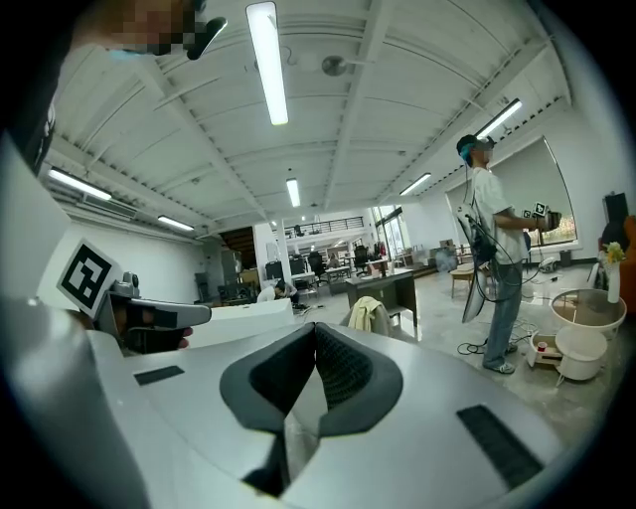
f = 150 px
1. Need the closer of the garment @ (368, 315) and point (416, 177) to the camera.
the garment @ (368, 315)
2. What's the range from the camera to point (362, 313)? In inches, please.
28.1 inches, roughly.
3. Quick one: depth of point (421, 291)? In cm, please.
277.1 centimeters or so.
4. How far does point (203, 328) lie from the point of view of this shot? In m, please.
Approximately 1.523 meters.
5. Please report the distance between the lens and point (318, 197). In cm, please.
Approximately 396.2 centimeters.
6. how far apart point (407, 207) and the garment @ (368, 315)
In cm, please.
Around 566.6 centimeters, point to point.
